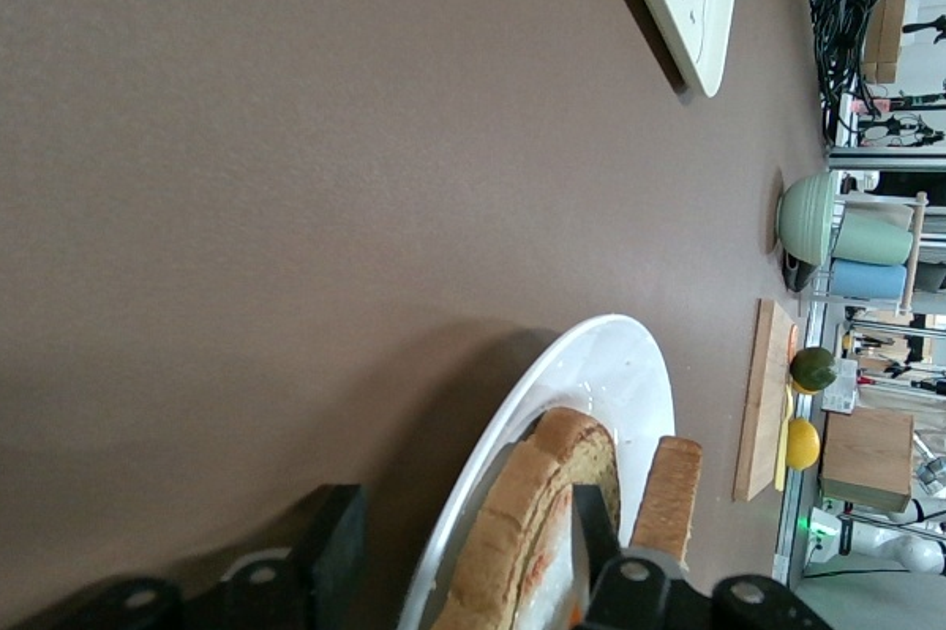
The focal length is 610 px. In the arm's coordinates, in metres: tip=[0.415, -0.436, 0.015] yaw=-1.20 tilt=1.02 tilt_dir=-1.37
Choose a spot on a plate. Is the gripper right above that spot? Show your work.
Plate: at (604, 370)
Where the gripper would land: (400, 489)
Offset right in the picture ~ 0.096 m
Offset up in the picture ~ 0.008 m
Picture right, in the arm's axes = (cos(yaw), sin(yaw)) = (cos(-1.20), sin(-1.20)) = (0.362, -0.932)
Picture up, in the arm's axes = (-sin(yaw), cos(yaw)) = (0.932, 0.362)
Move = offset right * picture right + offset up * picture up = 0.096 * (0.362, -0.932) + 0.008 * (0.932, 0.362) = (0.042, -0.087) m
New position = tip + move = (0.415, -0.436) + (0.042, -0.087) = (0.457, -0.523) m
Distance to move = sqrt(0.042**2 + (-0.087)**2) = 0.097 m
Lined up (within 0.02 m)? 0.097 >= 0.02, so no
